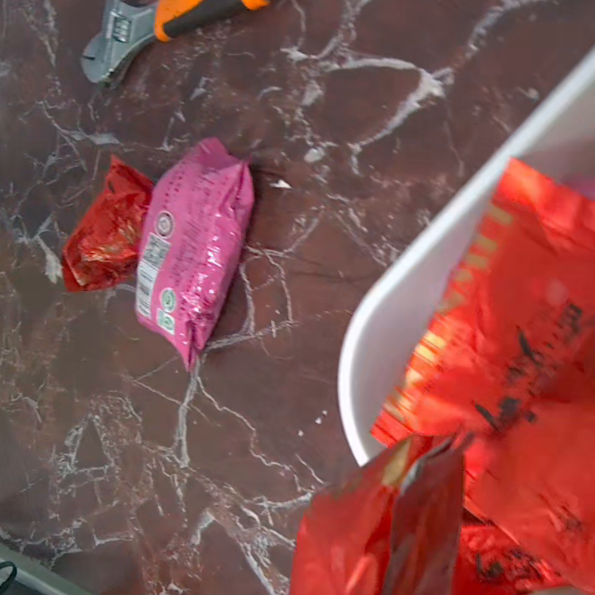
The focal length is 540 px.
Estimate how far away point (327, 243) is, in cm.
30.1
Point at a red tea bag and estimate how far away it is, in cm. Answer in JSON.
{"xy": [101, 251], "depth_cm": 35.9}
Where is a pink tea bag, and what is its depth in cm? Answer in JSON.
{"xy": [201, 199], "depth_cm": 31.1}
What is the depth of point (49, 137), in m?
0.439
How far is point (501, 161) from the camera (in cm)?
18.1
